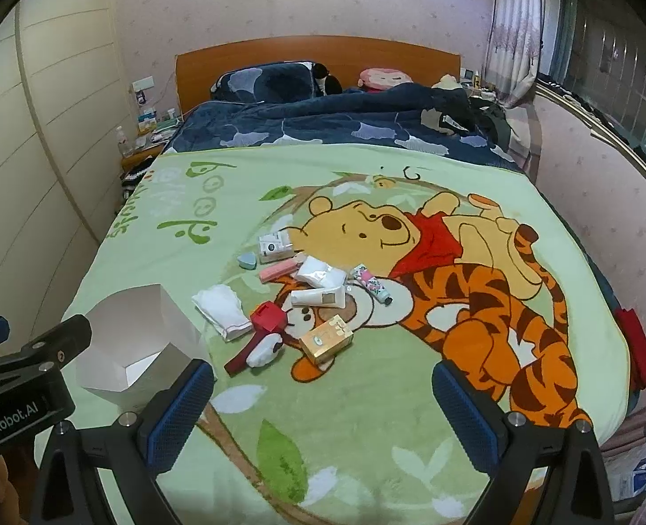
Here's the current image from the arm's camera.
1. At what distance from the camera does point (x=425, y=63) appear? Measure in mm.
1390
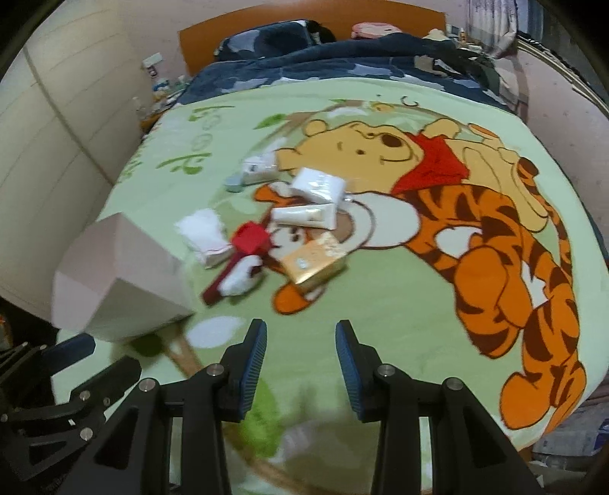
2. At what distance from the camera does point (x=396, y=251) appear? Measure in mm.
348
